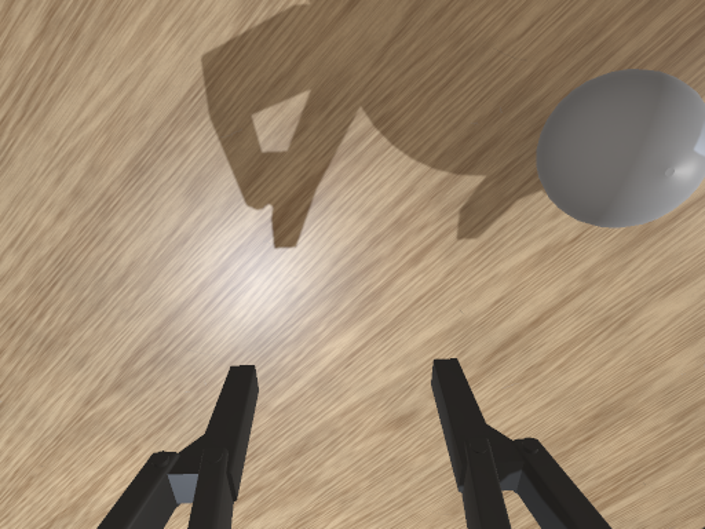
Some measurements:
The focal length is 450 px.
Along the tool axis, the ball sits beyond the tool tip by 14 mm.
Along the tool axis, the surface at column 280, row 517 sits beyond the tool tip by 52 mm.
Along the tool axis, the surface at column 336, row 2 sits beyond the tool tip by 66 mm.
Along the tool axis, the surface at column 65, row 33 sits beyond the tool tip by 64 mm.
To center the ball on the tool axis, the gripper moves 90 mm right and 80 mm up.
